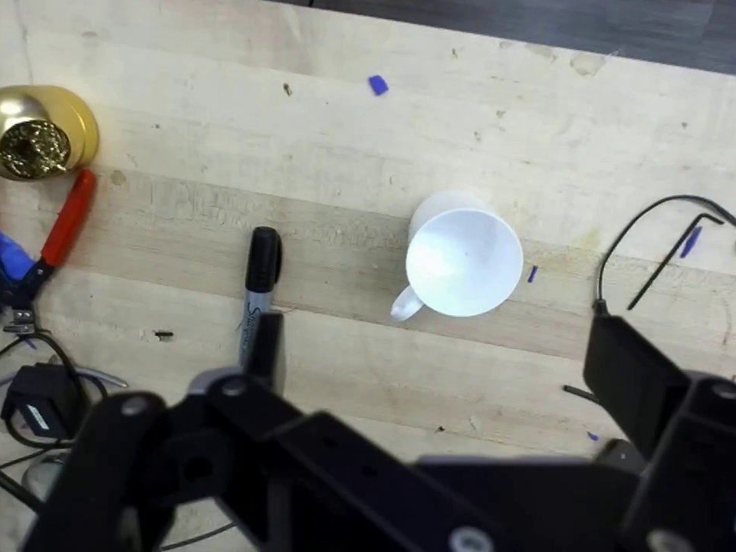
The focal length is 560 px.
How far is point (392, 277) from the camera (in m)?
0.452
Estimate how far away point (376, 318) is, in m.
0.466
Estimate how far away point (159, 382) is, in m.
0.508
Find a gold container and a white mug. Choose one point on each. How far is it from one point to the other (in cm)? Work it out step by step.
Gold container: pixel (34, 125), depth ≈ 38.0 cm
White mug: pixel (463, 265), depth ≈ 36.0 cm
Gap across the image ≈ 30.1 cm
Depth gap = 38.0 - 36.0 = 2.0 cm
Straight-line distance = √(gap across the image² + depth gap²) = √(30.1² + 2.0²) = 30.2 cm
